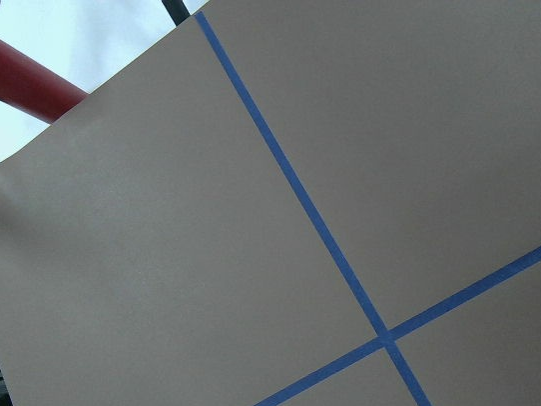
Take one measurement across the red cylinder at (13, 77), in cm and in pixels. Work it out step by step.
Real size: about 5.9 cm
Edge pixels: (0, 99), (26, 56)
Apparent size = sqrt((26 - 0)^2 + (99 - 56)^2) = 50 px
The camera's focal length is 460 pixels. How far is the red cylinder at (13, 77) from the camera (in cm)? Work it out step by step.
Depth = focal length * real size / apparent size = 460 * 5.9 / 50 = 54.3 cm
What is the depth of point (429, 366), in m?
0.39
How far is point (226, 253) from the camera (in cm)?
46.4
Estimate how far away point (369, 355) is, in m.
0.41
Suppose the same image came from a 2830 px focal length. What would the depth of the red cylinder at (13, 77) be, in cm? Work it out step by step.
Depth = focal length * real size / apparent size = 2830 * 5.9 / 50 = 333.9 cm
